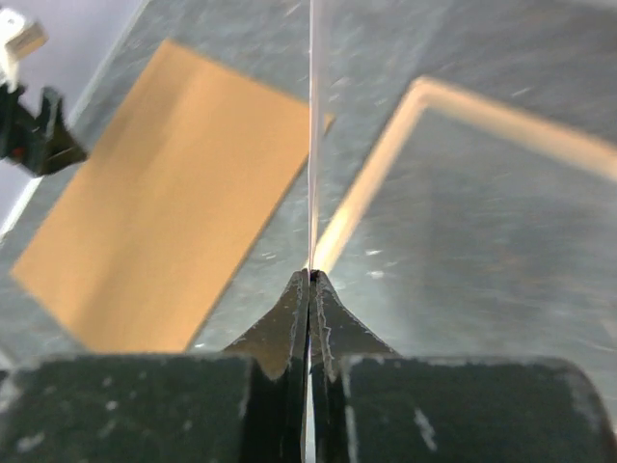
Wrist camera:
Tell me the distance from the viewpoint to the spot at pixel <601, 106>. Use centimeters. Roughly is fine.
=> about 42 cm
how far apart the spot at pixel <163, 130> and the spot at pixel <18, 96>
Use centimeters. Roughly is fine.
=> about 18 cm
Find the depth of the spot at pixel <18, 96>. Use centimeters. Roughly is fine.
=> about 43 cm
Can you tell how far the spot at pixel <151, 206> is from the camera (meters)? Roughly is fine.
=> about 0.55 m
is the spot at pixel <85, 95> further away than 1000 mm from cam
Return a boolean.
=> false
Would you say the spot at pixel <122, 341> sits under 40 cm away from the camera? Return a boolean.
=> false
